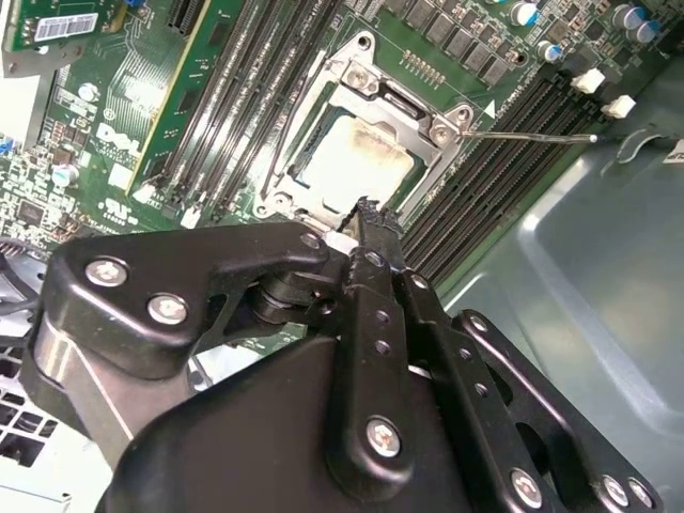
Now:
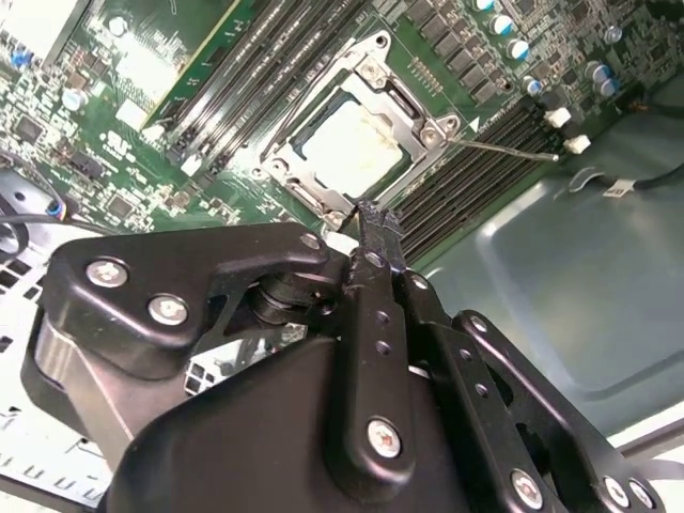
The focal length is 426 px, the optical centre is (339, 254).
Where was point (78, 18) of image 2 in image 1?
[48, 94]
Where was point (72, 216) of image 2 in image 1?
hidden
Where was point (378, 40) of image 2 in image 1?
[360, 41]
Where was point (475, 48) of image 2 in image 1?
[473, 25]
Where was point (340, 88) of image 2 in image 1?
[329, 104]
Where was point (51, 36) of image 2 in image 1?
[25, 118]
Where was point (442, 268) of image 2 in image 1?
[485, 273]
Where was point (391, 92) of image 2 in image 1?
[387, 95]
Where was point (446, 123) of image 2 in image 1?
[456, 115]
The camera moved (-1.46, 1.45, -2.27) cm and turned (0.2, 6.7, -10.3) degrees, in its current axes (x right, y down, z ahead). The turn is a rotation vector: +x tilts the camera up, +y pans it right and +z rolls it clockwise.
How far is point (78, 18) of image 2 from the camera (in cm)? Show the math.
Match in image 1: (48, 94)
Lens distortion: small
With the camera's turn undone = (48, 94) rotated by (-0.2, -6.7, 10.3) degrees = (7, 23)
Disparity in x = 7 − 78 = -71 px
Pixels from centre = 7 − 339 = -332 px
Depth = (focal length × move right − pixels from centre × move ahead) / disparity = (426 × (-1.46) − (-332) × (-2.27)) / (-71) = (-621.96 − 753.64) / (-71) = -1375.6 / (-71) = 19.4 cm
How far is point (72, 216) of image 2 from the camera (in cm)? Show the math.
Match in image 1: hidden, so can't triangulate
Depth ≈ 25.0 cm
